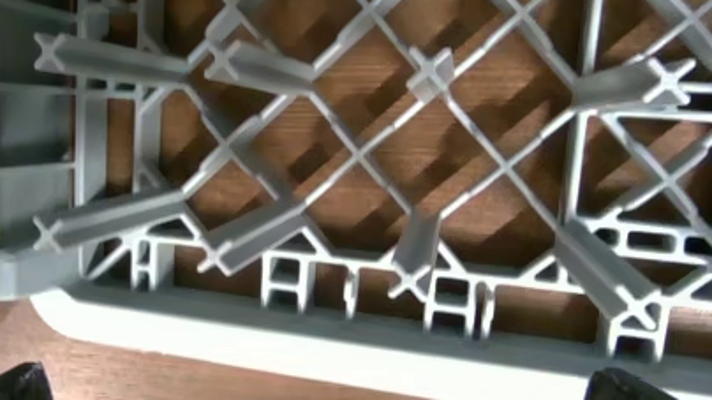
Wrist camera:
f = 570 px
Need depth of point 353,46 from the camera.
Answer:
9.3 inches
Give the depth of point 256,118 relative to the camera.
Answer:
8.9 inches
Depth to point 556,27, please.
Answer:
8.6 inches
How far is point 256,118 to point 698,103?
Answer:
6.4 inches
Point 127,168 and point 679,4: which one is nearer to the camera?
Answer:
point 679,4
